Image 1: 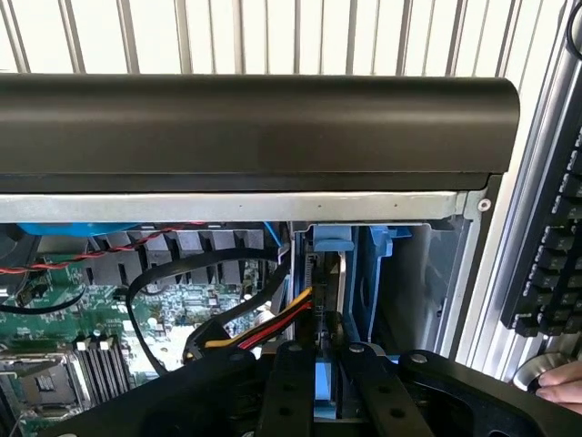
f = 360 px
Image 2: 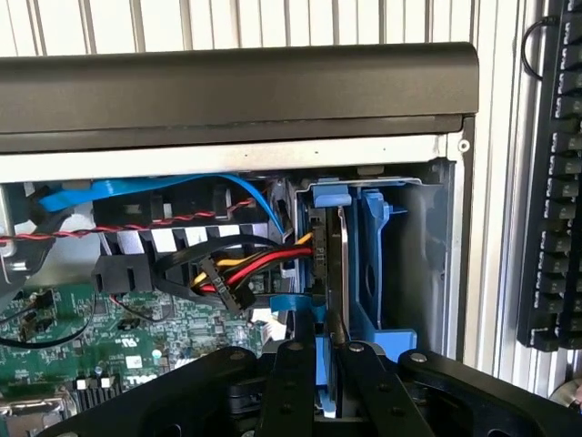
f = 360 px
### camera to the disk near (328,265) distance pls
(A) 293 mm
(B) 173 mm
B

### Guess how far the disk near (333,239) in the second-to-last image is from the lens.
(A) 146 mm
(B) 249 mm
A

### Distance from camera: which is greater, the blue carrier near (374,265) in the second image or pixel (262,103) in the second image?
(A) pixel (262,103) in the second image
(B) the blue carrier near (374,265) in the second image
B

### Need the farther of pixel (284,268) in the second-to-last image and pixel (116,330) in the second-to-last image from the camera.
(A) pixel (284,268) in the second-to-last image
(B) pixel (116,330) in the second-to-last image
B

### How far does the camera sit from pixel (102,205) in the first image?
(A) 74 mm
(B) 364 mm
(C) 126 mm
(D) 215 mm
C

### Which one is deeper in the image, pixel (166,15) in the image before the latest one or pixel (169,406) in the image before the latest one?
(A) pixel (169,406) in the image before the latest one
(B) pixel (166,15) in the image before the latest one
B

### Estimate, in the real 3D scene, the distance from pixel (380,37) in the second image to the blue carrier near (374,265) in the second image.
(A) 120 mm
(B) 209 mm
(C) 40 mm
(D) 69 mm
B

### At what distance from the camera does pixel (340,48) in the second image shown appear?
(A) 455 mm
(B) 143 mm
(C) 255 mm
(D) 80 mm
B

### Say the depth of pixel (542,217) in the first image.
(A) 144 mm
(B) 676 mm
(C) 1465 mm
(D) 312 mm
D

